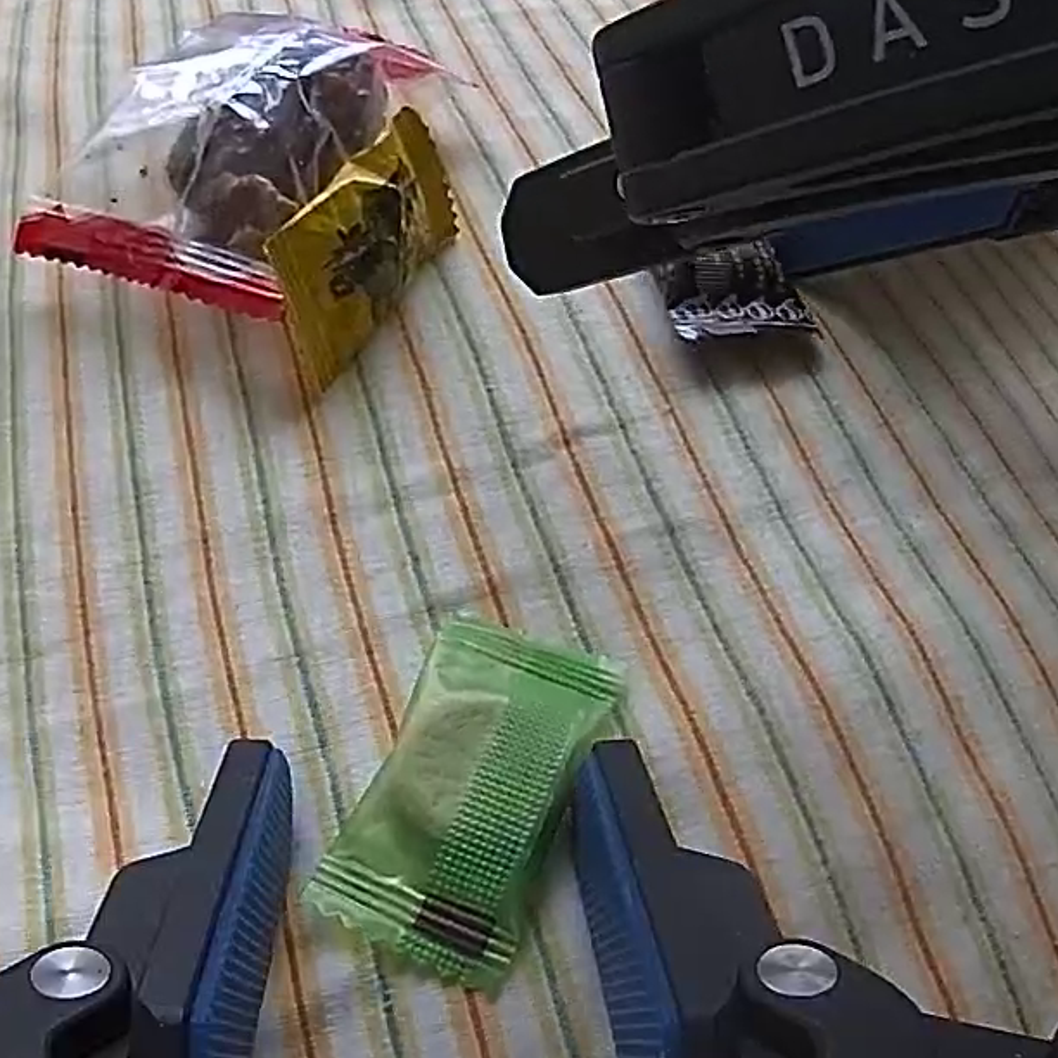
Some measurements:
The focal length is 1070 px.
Q: is the green snack packet at pixel <429, 865> thinner than 1 cm across
True or false?
A: false
Q: What's the depth to the striped cloth at pixel <1005, 733> in centimeters? Round it.
A: 13
Q: From the camera, how far is the green snack packet at pixel <429, 865> in centimeters? Round it.
A: 12
